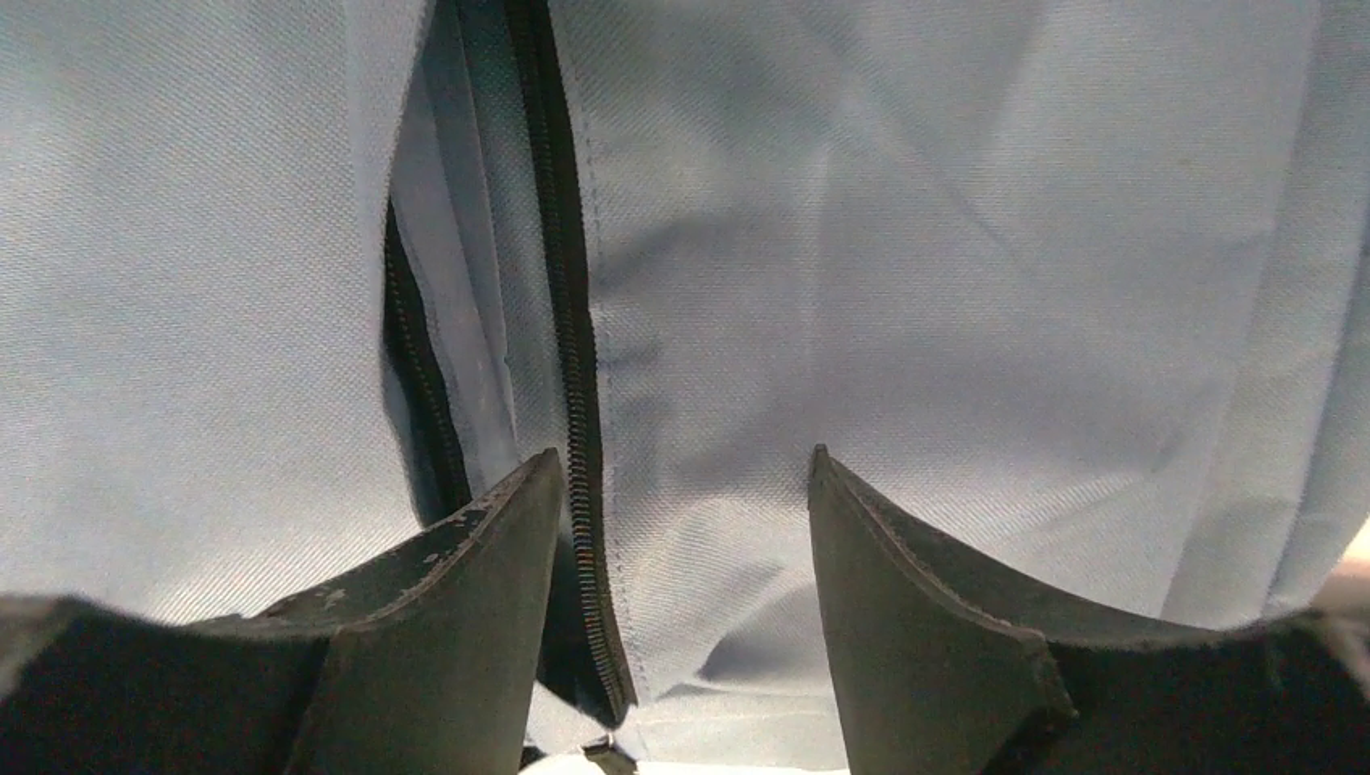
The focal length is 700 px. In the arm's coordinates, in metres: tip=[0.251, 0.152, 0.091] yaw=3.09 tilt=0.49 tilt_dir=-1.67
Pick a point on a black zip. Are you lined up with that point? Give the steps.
Black zip: at (554, 192)
Going straight down, the gripper lands at: (682, 432)
Error right in the picture ≈ -0.026 m
Error up in the picture ≈ 0.054 m
Picture right, in the arm's axes = (cos(yaw), sin(yaw)) = (cos(3.09), sin(3.09)) = (-0.999, 0.052)
Picture up, in the arm's axes = (-sin(yaw), cos(yaw)) = (-0.052, -0.999)
Move = error right × picture right + error up × picture up = -0.026 × (-0.999, 0.052) + 0.054 × (-0.052, -0.999) = (0.023, -0.055) m
Target = tip + move = (0.251, 0.152) + (0.023, -0.055) = (0.274, 0.097) m
Length of the move = √(0.023² + (-0.055)²) = 0.060 m
Lined up (within 0.02 m)? 0.060 ≥ 0.02, so no
